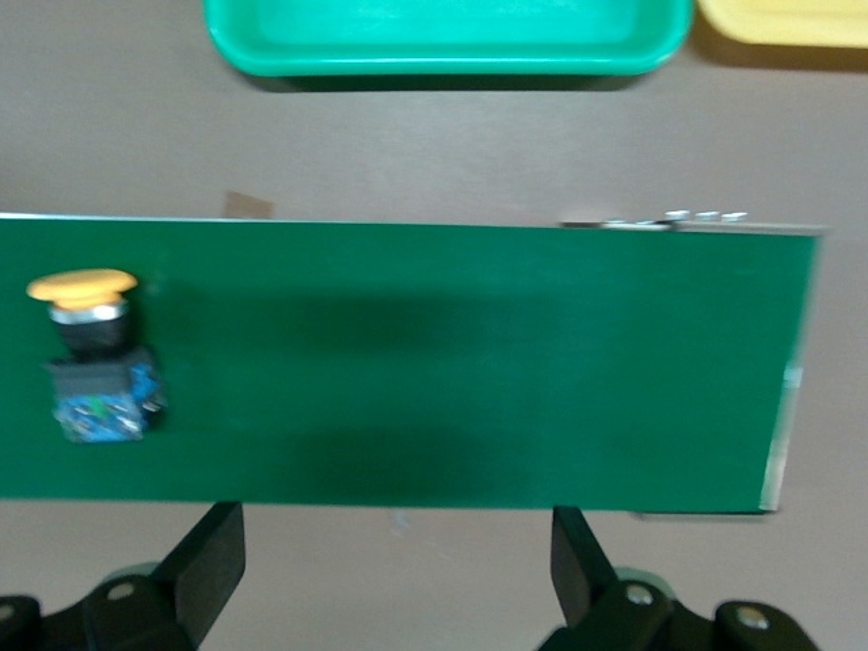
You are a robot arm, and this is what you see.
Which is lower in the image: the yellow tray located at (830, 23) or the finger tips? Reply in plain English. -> The finger tips are lower in the image.
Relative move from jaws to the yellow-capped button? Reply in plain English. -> Reaching the yellow-capped button means the fingers travel 14.9 cm to the left, 6.9 cm up and 8.5 cm forward.
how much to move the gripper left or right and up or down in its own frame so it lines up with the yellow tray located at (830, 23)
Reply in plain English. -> To line the gripper up with the yellow tray located at (830, 23) in its own frame, it should move 21.7 cm to the right and 20.5 cm up.
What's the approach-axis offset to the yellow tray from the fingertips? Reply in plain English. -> For the fingertips to be even with the yellow tray, the arm must advance 13.1 cm.
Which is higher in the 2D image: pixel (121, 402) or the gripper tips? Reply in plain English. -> In the 2D image, pixel (121, 402) appears higher than the gripper tips.
